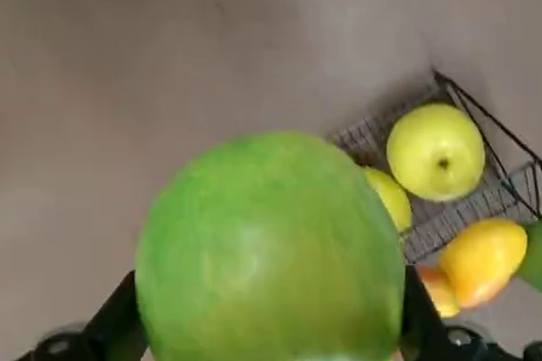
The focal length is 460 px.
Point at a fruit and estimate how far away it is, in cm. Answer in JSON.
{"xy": [270, 266], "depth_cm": 10.6}
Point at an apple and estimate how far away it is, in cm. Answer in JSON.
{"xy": [383, 178], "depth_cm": 54.3}
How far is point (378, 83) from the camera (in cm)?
58.1
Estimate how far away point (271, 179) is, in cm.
11.8
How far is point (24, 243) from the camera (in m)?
0.634
